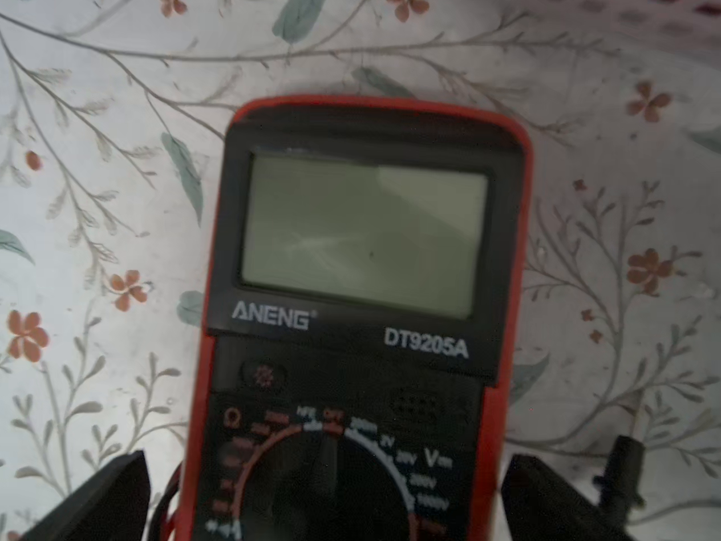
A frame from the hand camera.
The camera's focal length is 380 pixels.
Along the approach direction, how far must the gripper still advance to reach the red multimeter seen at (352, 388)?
0.5in
